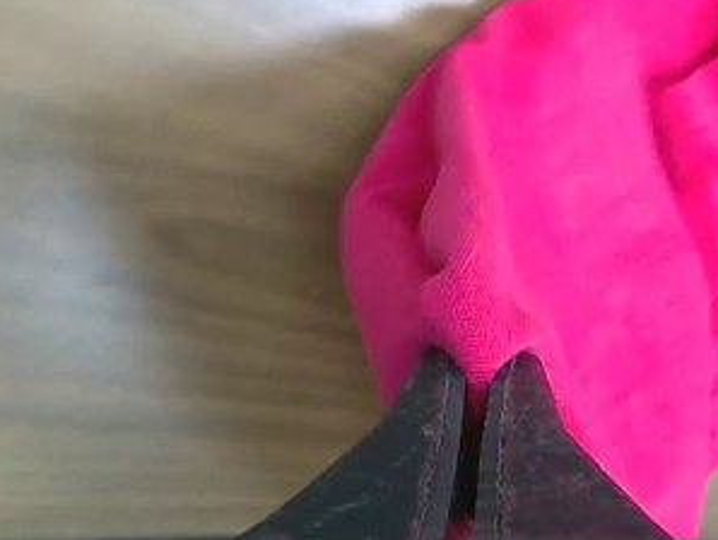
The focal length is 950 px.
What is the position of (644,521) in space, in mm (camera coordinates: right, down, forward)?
(25, 22, 80)

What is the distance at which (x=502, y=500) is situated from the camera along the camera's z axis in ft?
0.281

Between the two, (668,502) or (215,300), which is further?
(668,502)

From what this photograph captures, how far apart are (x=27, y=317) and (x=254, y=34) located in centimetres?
8.8

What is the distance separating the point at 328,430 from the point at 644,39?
6.17 inches

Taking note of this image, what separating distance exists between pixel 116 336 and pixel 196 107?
0.062 m

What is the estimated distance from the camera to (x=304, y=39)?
25.0cm

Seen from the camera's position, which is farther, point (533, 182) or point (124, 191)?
point (533, 182)

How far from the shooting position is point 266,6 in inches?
9.53

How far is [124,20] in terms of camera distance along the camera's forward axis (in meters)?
0.229

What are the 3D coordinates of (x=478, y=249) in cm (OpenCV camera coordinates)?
(1.8, -0.3, 14.2)

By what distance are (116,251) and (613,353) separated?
0.146 metres

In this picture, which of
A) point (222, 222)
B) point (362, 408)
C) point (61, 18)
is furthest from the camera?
point (362, 408)

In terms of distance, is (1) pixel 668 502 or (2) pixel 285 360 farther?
(1) pixel 668 502

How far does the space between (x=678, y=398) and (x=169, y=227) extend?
16.9 centimetres

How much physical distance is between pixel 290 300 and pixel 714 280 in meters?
0.149

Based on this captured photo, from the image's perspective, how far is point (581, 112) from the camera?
27.3 centimetres

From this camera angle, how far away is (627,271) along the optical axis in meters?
0.286

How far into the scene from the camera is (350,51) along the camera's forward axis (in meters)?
0.256

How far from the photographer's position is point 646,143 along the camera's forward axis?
0.944ft

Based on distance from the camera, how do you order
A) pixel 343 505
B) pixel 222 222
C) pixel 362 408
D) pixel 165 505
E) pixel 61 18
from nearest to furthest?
pixel 343 505
pixel 61 18
pixel 222 222
pixel 165 505
pixel 362 408

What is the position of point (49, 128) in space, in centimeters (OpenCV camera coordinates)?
(-6.9, -3.2, 23.0)

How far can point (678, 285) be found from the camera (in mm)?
297
